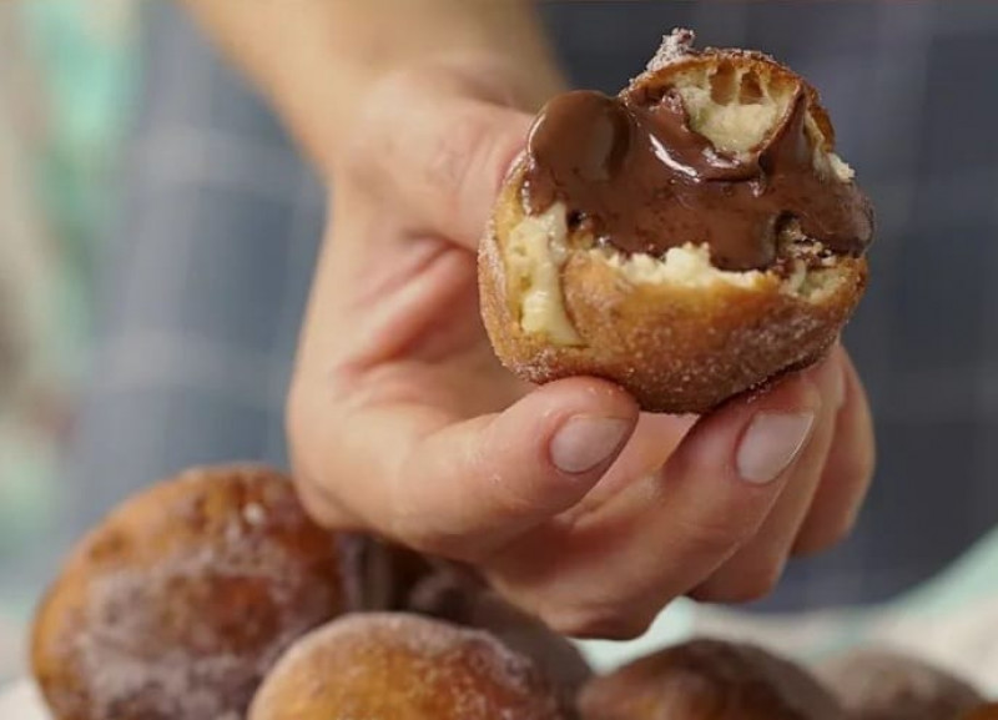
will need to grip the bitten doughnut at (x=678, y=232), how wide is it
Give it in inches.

2.5

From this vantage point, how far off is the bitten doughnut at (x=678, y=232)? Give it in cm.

37.2

